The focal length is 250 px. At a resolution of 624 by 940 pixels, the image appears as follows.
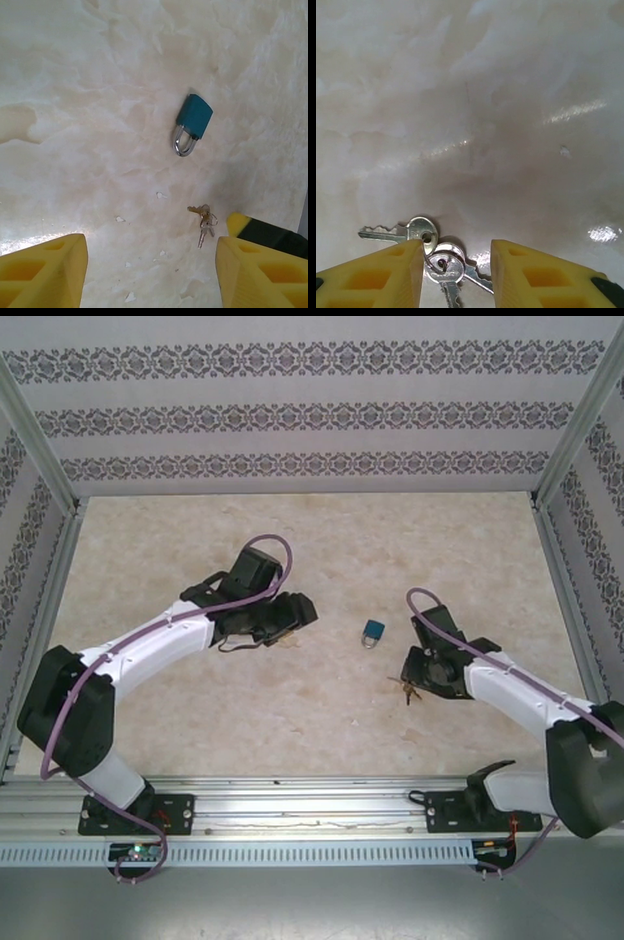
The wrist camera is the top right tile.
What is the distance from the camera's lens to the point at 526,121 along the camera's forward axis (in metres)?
0.110

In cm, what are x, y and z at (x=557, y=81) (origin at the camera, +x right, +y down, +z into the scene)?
(3.6, -3.0, 10.6)

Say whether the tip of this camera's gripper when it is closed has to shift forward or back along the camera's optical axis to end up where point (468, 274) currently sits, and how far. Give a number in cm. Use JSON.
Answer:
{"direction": "forward", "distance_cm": 2.9}

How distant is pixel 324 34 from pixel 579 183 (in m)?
0.137

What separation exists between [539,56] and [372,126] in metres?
0.082

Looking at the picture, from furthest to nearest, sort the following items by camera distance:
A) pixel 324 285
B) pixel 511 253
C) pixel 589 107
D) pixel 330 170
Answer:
pixel 330 170
pixel 589 107
pixel 511 253
pixel 324 285

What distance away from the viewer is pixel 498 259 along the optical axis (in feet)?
0.266

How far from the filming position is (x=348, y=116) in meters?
0.121

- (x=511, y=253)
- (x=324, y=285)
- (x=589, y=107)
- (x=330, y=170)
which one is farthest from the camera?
(x=330, y=170)

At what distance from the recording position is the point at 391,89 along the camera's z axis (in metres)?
0.116

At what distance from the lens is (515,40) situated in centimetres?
10.7

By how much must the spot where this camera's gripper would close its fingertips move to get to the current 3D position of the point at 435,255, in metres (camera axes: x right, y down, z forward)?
(-0.012, 0.013, 0.029)

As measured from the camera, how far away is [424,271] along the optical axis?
12.4cm

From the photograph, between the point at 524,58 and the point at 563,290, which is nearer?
the point at 563,290

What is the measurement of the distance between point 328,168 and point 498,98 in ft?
0.303

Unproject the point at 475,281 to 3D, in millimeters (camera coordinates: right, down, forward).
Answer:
(3, 62, 121)

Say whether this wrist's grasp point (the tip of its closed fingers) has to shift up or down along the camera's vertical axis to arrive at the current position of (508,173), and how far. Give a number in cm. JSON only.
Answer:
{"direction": "up", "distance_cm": 2.8}

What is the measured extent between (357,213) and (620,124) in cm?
12.8

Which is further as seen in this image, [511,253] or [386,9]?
[386,9]

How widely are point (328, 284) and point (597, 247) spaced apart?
0.343ft

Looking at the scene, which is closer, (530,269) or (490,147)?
(530,269)

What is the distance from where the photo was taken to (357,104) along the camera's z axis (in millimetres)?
120

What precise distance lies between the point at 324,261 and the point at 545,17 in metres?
0.162

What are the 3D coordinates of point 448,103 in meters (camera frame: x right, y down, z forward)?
(-0.010, -0.023, 0.114)

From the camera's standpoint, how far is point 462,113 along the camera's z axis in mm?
113

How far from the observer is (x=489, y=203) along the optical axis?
0.116 meters

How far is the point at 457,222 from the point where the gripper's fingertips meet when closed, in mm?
27
